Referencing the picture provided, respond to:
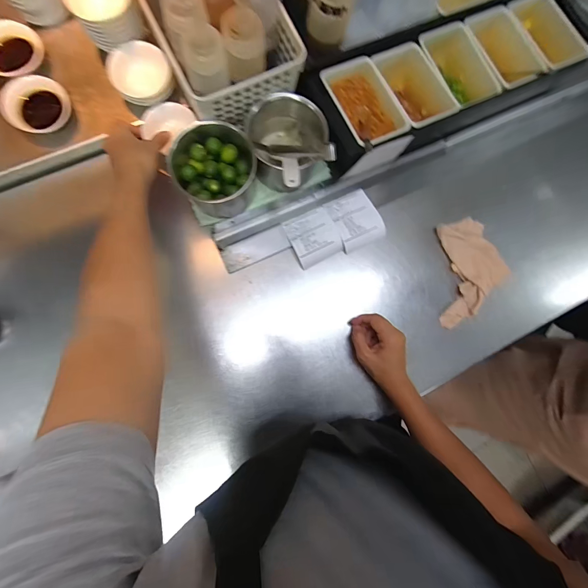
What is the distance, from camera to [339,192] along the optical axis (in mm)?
498

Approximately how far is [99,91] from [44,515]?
23.64 inches

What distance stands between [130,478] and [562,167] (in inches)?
57.81

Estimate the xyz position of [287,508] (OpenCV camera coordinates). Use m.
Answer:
(-0.005, 0.169, 0.229)

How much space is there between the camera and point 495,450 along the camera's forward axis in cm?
133.8

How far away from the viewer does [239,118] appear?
44.2 cm

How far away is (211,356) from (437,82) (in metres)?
0.567

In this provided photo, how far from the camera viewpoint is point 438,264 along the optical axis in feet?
1.655

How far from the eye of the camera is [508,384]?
631 millimetres

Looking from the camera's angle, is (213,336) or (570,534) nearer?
(213,336)

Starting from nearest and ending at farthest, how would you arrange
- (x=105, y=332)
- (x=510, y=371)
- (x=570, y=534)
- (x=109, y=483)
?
(x=109, y=483) → (x=105, y=332) → (x=510, y=371) → (x=570, y=534)

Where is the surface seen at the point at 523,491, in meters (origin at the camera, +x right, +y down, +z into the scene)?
(1.057, 0.909, 1.336)

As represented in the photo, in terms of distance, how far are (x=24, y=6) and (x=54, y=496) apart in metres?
0.663

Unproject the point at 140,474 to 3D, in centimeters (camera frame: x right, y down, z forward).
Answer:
(-10.3, 12.2, 19.5)

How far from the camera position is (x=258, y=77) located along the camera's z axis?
0.389 metres

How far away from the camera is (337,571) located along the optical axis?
0.194 metres

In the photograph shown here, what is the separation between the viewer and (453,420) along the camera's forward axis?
31.31 inches

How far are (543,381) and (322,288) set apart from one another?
497 mm

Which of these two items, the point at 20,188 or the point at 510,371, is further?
the point at 510,371

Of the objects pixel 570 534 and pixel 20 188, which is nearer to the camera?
pixel 20 188

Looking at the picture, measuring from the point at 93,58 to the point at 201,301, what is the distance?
45.9 cm

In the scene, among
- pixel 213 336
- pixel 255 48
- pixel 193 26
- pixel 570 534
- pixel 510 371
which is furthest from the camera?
pixel 570 534

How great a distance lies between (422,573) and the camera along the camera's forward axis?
0.192m
